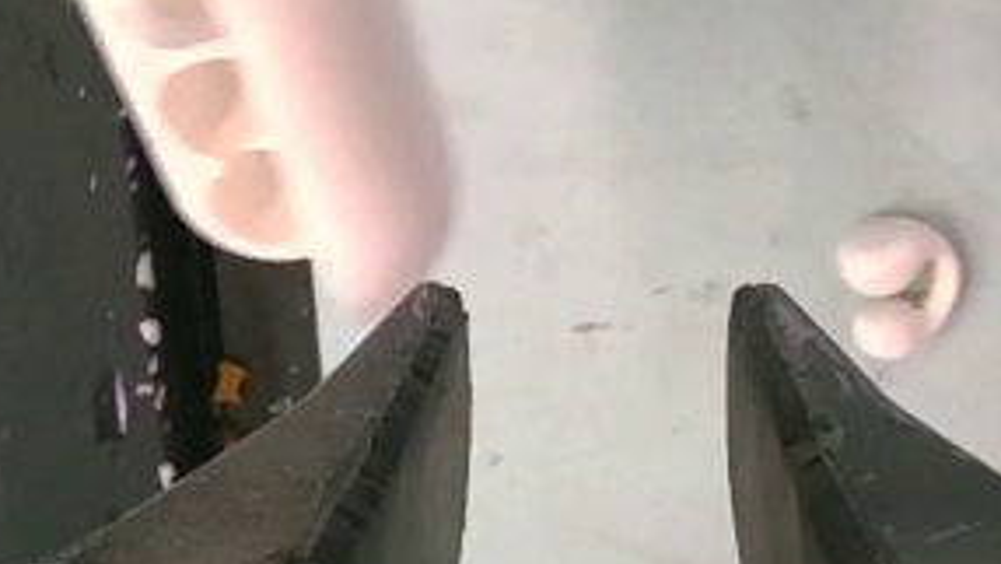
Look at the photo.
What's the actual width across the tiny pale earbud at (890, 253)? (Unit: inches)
About 0.8 in across.
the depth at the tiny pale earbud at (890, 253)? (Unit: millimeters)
Approximately 287 mm.
